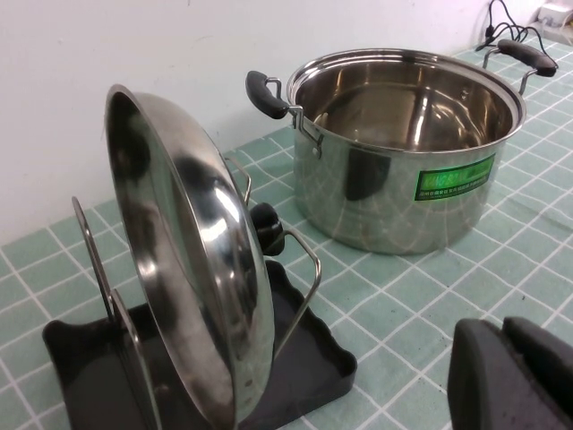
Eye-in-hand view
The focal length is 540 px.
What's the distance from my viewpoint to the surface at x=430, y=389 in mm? Measured from the camera, the surface at x=430, y=389 is 419 mm away.
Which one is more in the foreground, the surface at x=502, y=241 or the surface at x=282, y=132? Between the surface at x=282, y=132 and the surface at x=502, y=241, the nearer to the camera turns out to be the surface at x=502, y=241.
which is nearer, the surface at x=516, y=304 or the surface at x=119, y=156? Between the surface at x=119, y=156 and the surface at x=516, y=304, the nearer to the camera turns out to be the surface at x=119, y=156.
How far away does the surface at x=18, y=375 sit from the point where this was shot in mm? The camera depth at the surface at x=18, y=375 is 437 mm.
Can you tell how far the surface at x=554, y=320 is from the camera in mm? In this image, the depth of the surface at x=554, y=320 is roughly 472 mm.
